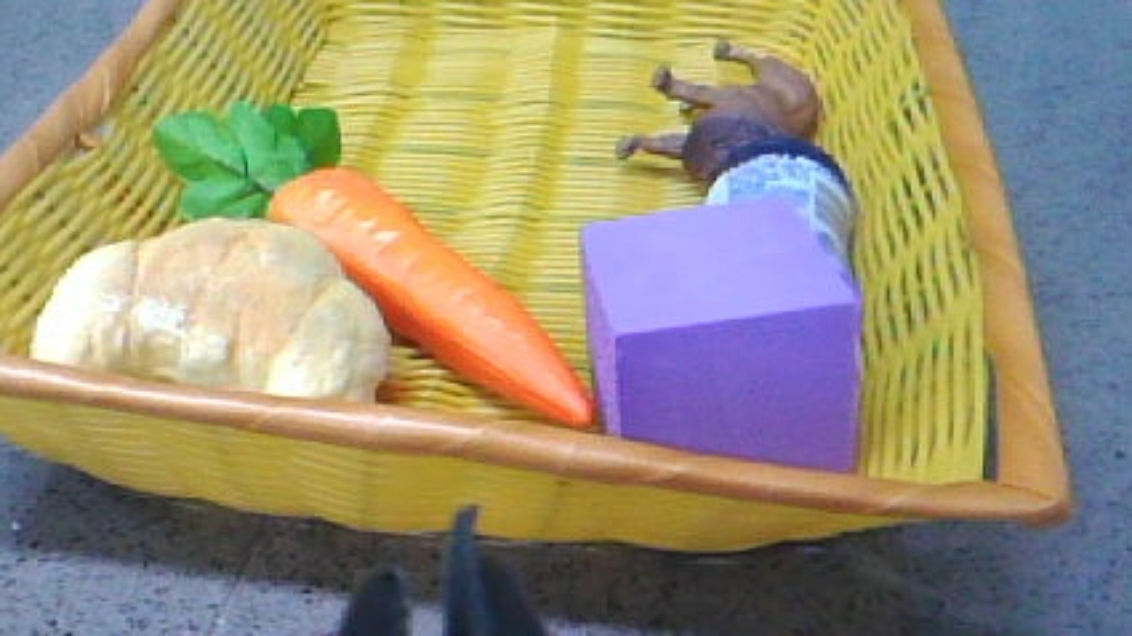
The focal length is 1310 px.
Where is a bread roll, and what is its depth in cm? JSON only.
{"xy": [214, 307], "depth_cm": 35.6}
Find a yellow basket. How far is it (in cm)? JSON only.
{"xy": [448, 459], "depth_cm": 30.5}
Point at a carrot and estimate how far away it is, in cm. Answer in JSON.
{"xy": [435, 294], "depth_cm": 39.7}
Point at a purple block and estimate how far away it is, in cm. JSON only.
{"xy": [720, 336], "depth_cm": 32.4}
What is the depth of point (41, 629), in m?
0.335
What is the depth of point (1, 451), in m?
0.391
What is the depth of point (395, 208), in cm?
42.9
